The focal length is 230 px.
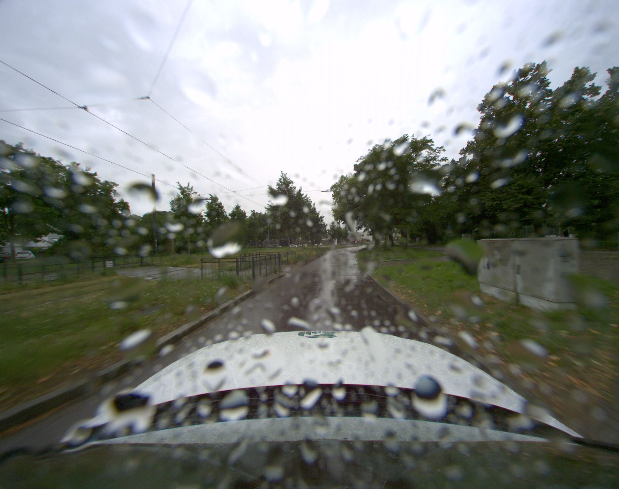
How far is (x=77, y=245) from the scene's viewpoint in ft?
80.2

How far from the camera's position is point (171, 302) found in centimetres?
507

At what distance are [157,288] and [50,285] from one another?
711cm

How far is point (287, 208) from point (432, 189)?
602 inches

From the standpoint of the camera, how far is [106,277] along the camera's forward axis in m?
12.0

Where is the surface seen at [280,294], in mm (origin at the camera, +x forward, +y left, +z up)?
(7227, 1052, -1574)

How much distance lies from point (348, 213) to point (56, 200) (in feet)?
106

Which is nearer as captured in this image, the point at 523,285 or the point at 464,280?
the point at 523,285

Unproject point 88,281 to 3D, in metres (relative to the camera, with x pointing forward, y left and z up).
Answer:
(10.79, 10.52, -1.76)

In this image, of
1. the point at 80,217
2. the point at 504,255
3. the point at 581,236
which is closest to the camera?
the point at 504,255

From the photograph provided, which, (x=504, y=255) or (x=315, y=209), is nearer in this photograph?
(x=504, y=255)

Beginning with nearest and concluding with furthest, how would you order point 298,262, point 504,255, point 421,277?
point 504,255 < point 421,277 < point 298,262

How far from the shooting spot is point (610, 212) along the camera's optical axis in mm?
18233

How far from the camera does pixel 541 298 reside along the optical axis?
429 cm

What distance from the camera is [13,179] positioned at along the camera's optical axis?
60.1ft

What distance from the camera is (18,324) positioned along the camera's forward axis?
3961 mm

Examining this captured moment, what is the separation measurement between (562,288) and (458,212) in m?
19.3

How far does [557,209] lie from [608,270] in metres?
12.2

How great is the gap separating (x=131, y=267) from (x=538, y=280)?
2084cm

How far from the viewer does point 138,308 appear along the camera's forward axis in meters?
5.37

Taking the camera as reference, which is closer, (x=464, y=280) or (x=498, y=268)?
(x=498, y=268)

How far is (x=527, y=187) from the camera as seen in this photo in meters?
15.8

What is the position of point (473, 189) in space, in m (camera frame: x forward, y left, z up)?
(20.03, -13.84, 4.58)
